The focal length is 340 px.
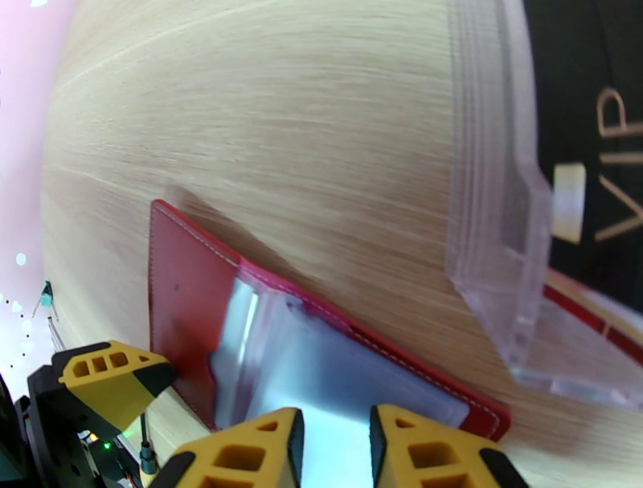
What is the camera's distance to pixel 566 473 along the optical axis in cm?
6.9

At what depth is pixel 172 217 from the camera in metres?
0.13

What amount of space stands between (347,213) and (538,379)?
7.3 centimetres

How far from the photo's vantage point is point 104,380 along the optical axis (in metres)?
0.12

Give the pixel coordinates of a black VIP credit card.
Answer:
[595, 121]

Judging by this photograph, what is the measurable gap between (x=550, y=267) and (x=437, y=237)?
0.03m

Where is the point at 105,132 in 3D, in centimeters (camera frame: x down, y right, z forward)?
(-8.1, -15.3, 17.7)

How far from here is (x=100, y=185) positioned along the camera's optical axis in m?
0.19

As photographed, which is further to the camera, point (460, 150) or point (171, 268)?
point (171, 268)

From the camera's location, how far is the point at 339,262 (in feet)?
0.33

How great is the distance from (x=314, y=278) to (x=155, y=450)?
9.90 inches

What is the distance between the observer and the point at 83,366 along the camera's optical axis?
0.13 meters

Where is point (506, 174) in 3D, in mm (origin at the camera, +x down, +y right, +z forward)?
(-19, 42, 72)

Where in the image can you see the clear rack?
(497, 241)

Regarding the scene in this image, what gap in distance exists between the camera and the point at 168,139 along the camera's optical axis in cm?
13.6

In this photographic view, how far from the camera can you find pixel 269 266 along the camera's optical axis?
4.49 inches

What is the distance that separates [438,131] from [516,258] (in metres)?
0.04

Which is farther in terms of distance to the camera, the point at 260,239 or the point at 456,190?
the point at 260,239

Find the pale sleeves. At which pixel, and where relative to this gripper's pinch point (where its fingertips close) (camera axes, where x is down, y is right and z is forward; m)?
(321, 376), offset (-0.009, -0.006, 0.015)

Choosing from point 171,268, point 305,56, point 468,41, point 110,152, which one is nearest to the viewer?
point 468,41
